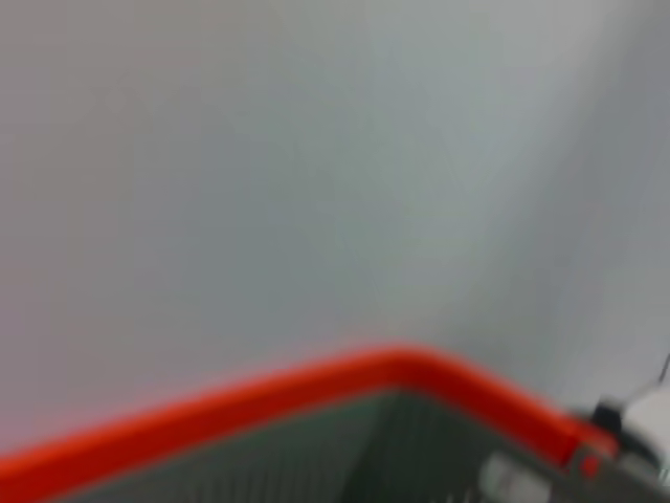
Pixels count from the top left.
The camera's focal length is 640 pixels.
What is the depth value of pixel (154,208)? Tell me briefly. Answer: I'd estimate 27.5 centimeters.
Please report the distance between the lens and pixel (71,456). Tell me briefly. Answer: 27.8 centimeters.
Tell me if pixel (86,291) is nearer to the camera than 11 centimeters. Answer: No.
